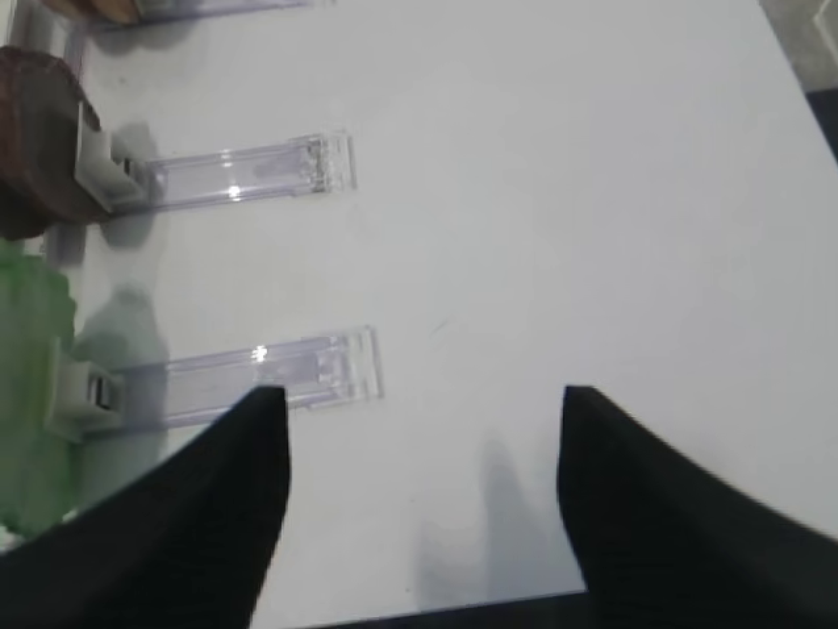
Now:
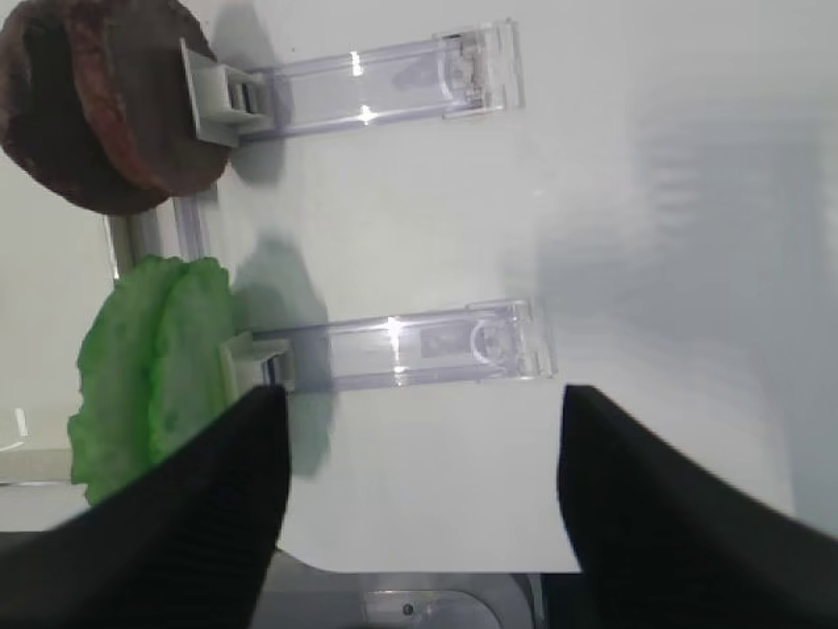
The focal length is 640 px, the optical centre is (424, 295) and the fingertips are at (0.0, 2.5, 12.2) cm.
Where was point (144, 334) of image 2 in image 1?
out of view
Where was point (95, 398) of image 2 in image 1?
out of view
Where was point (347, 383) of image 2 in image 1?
[177, 421]
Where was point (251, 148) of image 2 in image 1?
[123, 219]
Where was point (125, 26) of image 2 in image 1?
[36, 75]
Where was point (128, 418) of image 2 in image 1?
out of view
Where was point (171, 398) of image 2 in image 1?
out of view
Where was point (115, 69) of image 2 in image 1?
[18, 89]
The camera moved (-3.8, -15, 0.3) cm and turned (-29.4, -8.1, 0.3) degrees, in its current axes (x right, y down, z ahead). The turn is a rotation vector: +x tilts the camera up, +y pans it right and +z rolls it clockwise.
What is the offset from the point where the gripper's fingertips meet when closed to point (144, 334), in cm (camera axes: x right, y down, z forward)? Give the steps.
Same point in image 1: out of view, so can't triangulate
Depth by eye ~ 23.1 cm
Right of the camera = (x - centre x) * depth / focal length = (144 - 424) * 23.1 / 640 = -10.1 cm
Down from the camera = (y - centre y) * depth / focal length = (334 - 295) * 23.1 / 640 = 1.4 cm
Offset = (right, down, depth) - fingertips = (-10.1, 1.4, 23.1) - (0.0, 2.5, 12.2) = (-10.1, -1.1, 10.9) cm
Between the fingers? no
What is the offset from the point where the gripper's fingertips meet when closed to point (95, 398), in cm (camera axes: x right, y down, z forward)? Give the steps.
Same point in image 1: out of view, so can't triangulate
Depth by eye ~ 20.7 cm
Right of the camera = (x - centre x) * depth / focal length = (95 - 424) * 20.7 / 640 = -10.6 cm
Down from the camera = (y - centre y) * depth / focal length = (398 - 295) * 20.7 / 640 = 3.3 cm
Offset = (right, down, depth) - fingertips = (-10.6, 3.3, 20.7) - (0.0, 2.5, 12.2) = (-10.6, 0.8, 8.5) cm
Between the fingers? no
